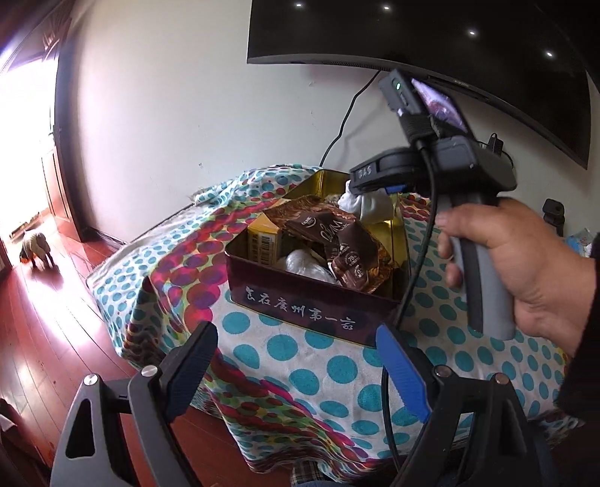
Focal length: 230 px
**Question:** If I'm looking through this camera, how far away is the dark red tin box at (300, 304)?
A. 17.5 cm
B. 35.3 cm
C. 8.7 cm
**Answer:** A. 17.5 cm

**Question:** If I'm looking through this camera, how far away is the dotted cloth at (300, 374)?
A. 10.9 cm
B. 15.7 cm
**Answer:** B. 15.7 cm

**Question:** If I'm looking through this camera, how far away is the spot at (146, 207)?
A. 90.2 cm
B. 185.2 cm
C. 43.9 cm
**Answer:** A. 90.2 cm

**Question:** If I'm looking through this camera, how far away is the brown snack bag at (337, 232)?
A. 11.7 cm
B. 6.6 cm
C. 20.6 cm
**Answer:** C. 20.6 cm

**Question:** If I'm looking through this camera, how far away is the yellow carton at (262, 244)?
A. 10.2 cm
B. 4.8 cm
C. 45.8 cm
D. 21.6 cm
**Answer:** D. 21.6 cm

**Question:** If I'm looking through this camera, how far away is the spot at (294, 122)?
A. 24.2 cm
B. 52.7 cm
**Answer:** B. 52.7 cm

